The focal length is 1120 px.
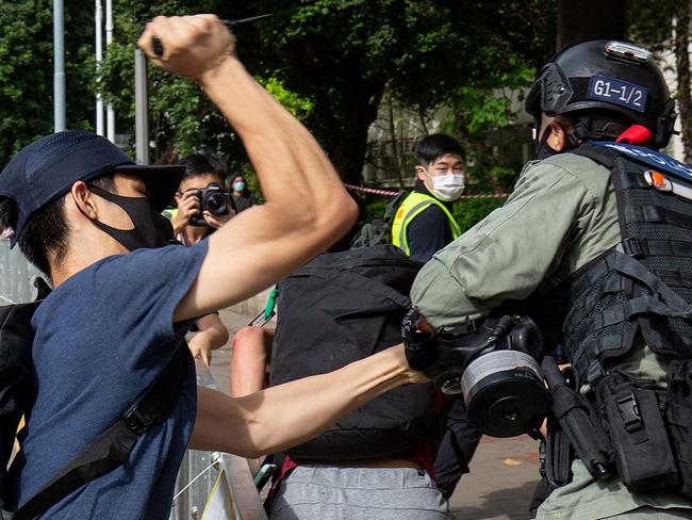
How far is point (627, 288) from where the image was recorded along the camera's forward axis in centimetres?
257

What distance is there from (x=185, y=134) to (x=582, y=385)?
18.5 m

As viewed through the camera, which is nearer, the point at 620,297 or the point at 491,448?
the point at 620,297

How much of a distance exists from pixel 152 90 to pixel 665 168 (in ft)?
67.3

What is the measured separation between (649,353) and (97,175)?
1302 millimetres

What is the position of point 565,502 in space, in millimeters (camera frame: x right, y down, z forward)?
(514, 567, 2631)

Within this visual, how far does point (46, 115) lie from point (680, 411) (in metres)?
37.6

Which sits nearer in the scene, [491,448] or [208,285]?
[208,285]

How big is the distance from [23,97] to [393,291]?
36.0 metres

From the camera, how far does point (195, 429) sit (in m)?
2.70

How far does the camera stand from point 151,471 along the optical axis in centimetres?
227

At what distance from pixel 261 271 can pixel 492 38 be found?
17.7 m

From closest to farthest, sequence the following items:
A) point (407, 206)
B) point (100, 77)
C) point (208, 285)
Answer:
point (208, 285) < point (407, 206) < point (100, 77)

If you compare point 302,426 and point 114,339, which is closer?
point 114,339

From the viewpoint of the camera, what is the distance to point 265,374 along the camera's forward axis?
3.83 metres

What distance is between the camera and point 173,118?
70.2 ft

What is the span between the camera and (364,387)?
112 inches

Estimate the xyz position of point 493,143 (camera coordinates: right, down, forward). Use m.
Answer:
(3.43, -2.71, 26.12)

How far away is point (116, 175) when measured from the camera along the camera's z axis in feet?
8.19

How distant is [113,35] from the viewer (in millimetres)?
29047

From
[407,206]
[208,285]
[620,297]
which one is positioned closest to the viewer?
[208,285]

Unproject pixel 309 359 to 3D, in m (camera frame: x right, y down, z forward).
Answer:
(-0.11, 0.29, 3.23)

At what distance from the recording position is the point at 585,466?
102 inches
